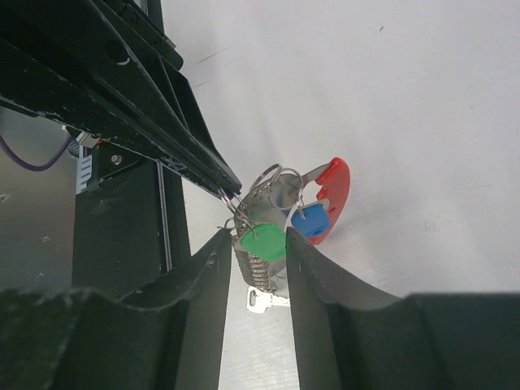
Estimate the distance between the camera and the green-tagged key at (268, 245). 17.3 cm
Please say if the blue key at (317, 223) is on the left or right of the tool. Right
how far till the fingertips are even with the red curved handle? 4.9 cm
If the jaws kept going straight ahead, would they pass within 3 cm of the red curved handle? No
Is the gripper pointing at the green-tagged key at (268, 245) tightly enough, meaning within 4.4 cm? Yes
